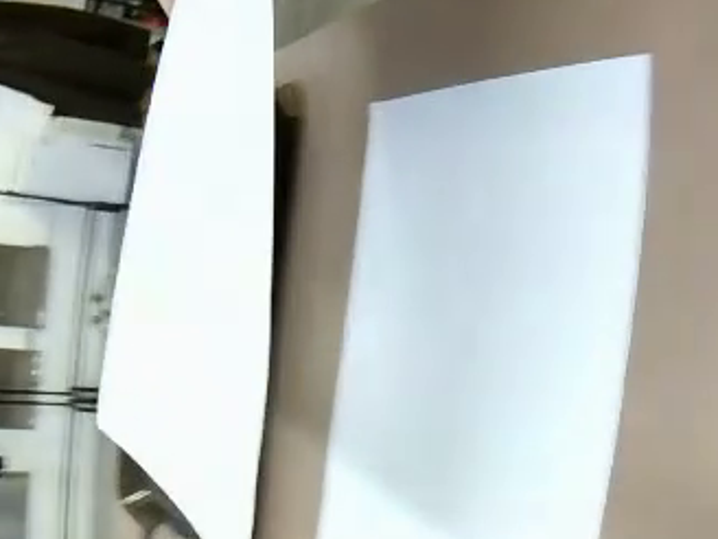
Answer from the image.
Query: What distance separates the spot at (x=427, y=167) from the camera?
Result: ~44.1 cm.
Query: What distance separates the spot at (x=307, y=331) from the camera?
Result: ~53.2 cm.
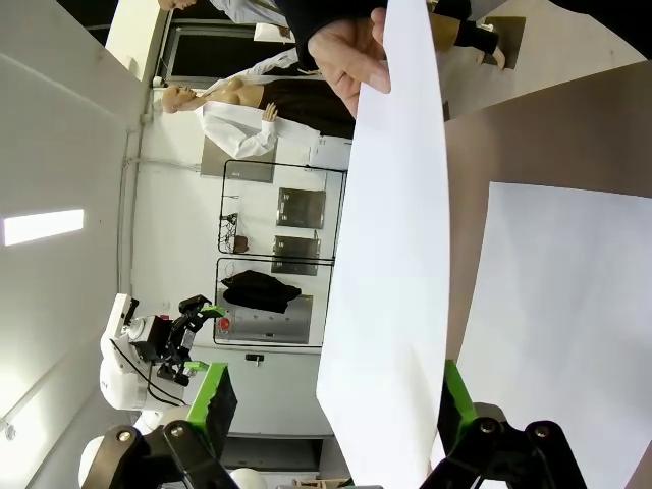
Query: What distance separates the spot at (x=534, y=193) from the camera?
Result: ~24.6 cm.
Query: What distance separates the spot at (x=618, y=198) from the camera?
Result: ~16.6 cm.
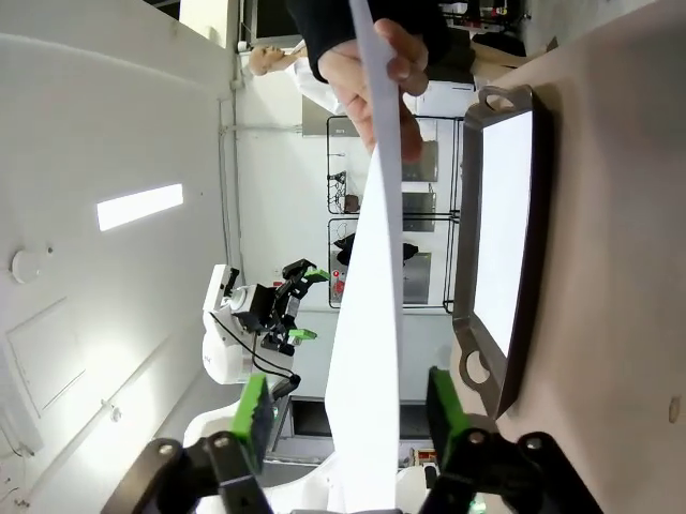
Query: What distance separates the spot at (x=398, y=495) from the camera?
Result: ~69.1 cm.
Query: What distance separates the spot at (x=502, y=33) from the camera?
Result: ~223.4 cm.
